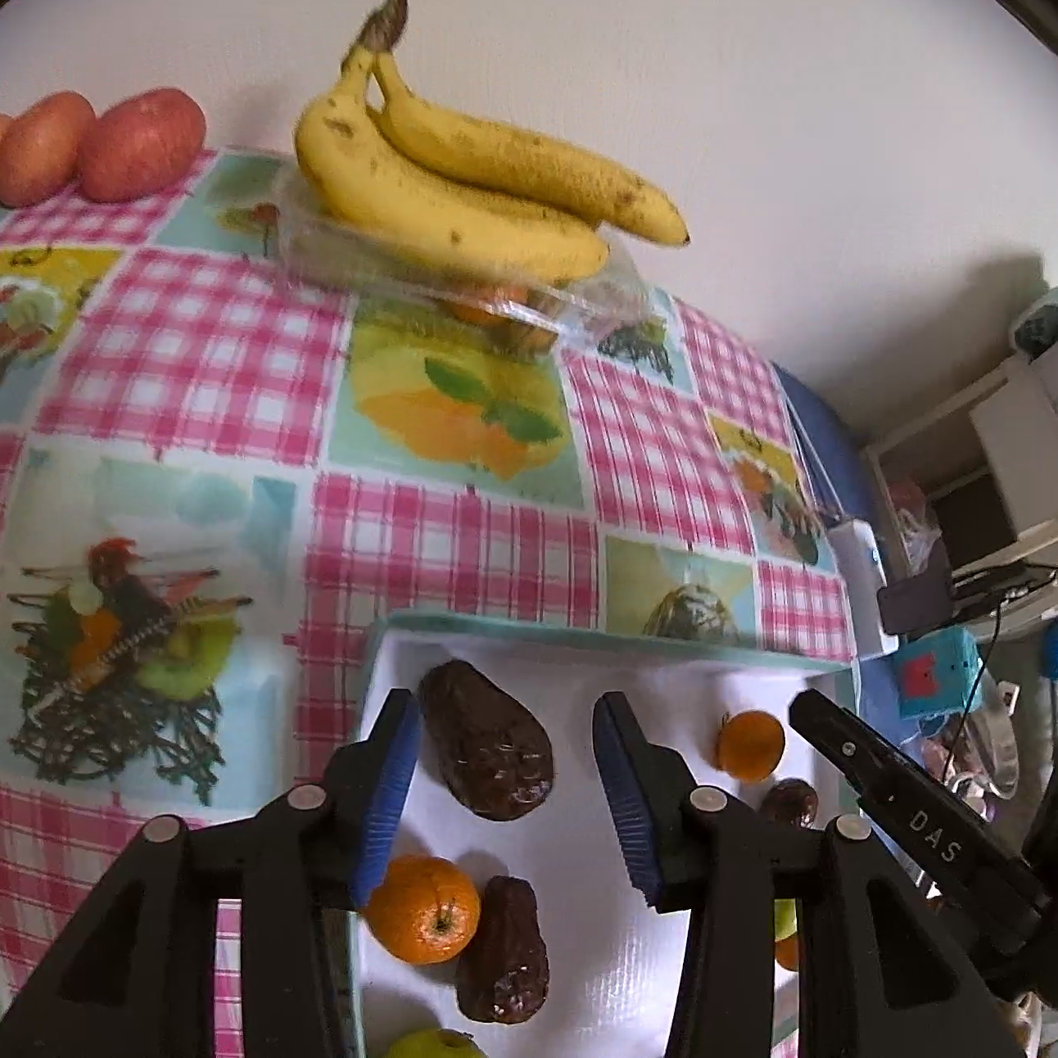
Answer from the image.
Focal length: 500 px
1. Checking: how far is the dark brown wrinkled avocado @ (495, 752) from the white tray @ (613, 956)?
about 0.12 meters
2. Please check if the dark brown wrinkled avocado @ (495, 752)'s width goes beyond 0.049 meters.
no
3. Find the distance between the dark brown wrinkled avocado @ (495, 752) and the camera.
about 0.15 meters
